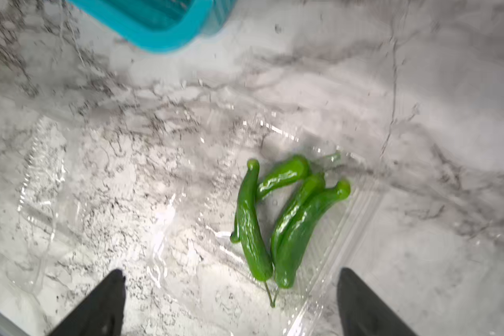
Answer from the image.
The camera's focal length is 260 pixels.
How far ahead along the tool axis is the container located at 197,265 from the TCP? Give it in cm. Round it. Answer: Approximately 13 cm.
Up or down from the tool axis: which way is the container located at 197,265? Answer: Down.
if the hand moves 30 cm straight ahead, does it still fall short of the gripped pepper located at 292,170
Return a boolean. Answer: False
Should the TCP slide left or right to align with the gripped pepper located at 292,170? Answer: Right.
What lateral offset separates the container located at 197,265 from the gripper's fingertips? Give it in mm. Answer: Left by 36 mm.
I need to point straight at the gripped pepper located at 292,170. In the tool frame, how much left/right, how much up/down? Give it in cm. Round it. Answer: Right by 5 cm, down by 4 cm.
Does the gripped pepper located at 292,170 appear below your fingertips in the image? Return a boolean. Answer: False.
